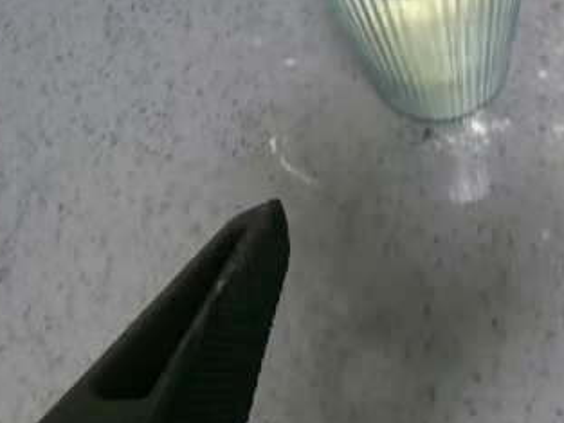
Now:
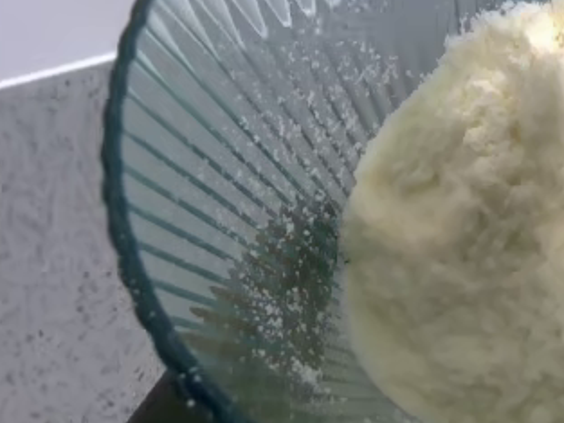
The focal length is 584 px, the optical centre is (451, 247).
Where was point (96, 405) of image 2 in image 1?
[129, 111]
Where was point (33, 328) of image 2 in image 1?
[62, 50]
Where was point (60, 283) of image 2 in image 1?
[84, 14]
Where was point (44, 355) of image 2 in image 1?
[75, 72]
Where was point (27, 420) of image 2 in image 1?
[65, 123]
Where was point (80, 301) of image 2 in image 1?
[106, 28]
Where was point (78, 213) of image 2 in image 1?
out of view
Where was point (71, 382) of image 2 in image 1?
[103, 93]
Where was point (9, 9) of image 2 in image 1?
out of view
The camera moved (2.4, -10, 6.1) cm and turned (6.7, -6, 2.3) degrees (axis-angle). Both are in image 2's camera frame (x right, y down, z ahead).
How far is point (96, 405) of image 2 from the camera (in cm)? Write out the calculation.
In image 1: (129, 111)
Lens distortion: small
With the camera's turn undone = (129, 111) rotated by (-6.7, 6, -2.3) degrees = (206, 197)
Shift in y = 197 - 405 = -208 px
Pixels from centre = 197 - 247 = -50 px
Depth = (focal length × move down - pixels from centre × move ahead) / shift = (584 × (-10) - (-50) × 6.1) / (-208) = (-5840 - (-305)) / (-208) = -5535 / (-208) = 26.6 cm
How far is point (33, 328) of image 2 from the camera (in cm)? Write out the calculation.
In image 1: (62, 50)
Lens distortion: too large to triangulate
Depth ≈ 28.1 cm
